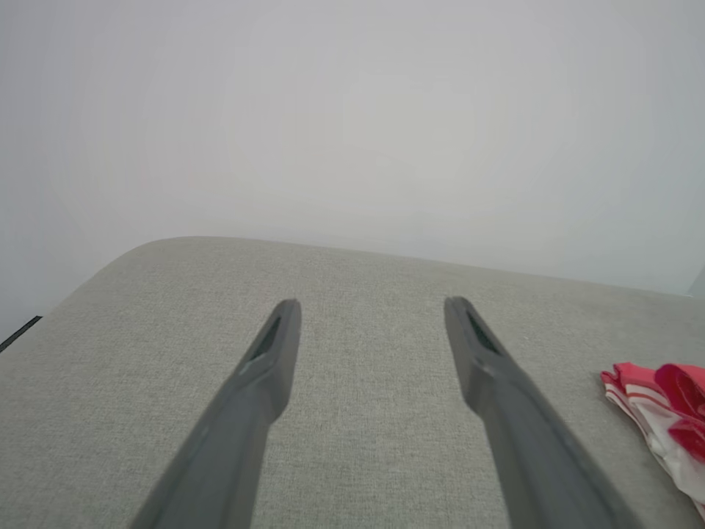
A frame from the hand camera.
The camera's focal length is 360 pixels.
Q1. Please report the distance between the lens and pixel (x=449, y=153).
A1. ~575 mm

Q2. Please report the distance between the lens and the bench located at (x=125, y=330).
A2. ~326 mm

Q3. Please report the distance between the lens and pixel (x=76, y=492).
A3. ~203 mm

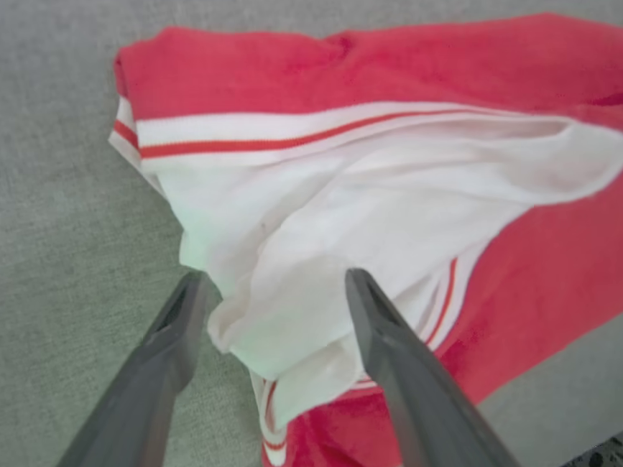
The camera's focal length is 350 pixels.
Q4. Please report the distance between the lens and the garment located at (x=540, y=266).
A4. ~189 mm

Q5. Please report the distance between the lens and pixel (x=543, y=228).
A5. ~188 mm

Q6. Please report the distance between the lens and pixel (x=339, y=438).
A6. ~151 mm

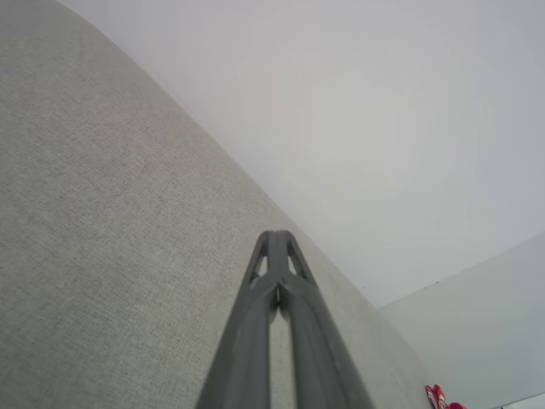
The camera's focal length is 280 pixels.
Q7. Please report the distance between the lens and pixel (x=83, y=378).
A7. ~147 mm

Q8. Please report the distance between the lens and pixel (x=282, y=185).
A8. ~647 mm

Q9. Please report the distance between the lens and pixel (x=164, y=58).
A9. ~509 mm

